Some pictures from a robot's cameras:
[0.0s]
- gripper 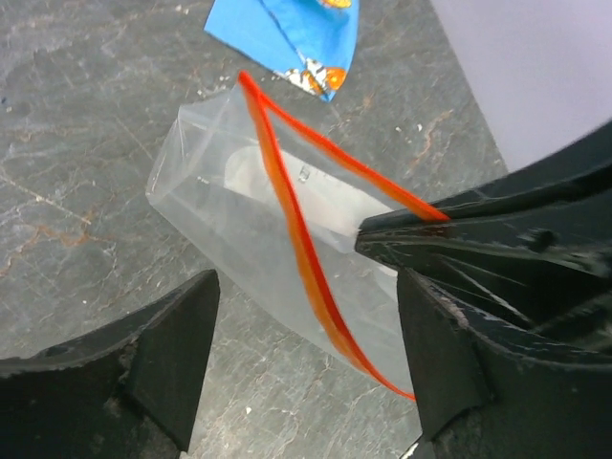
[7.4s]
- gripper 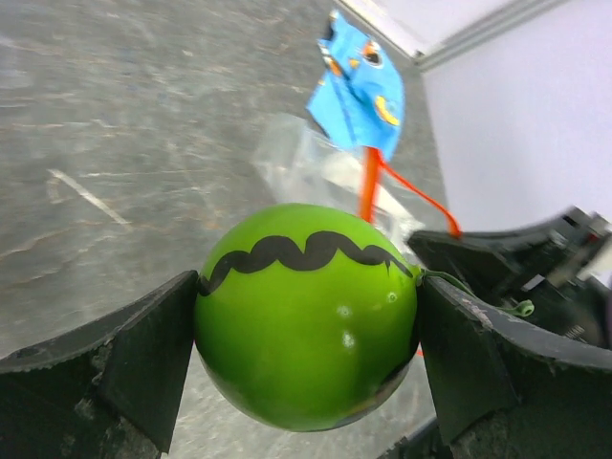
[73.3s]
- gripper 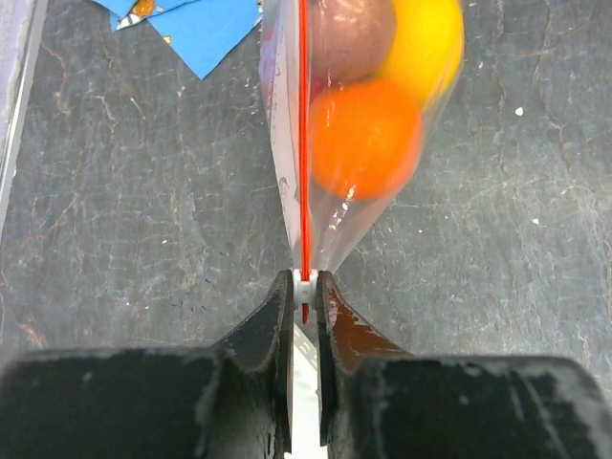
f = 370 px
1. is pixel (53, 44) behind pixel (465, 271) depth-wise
Yes.
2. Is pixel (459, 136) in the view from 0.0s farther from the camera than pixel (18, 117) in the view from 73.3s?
Yes.
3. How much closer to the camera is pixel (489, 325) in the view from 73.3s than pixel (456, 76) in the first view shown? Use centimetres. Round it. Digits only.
30
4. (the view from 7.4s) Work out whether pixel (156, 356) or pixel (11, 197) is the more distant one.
pixel (11, 197)
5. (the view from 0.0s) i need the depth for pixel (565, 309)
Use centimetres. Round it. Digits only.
13
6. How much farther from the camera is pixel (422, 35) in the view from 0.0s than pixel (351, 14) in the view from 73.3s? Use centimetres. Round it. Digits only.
40
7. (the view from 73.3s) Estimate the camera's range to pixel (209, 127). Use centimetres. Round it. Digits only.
39
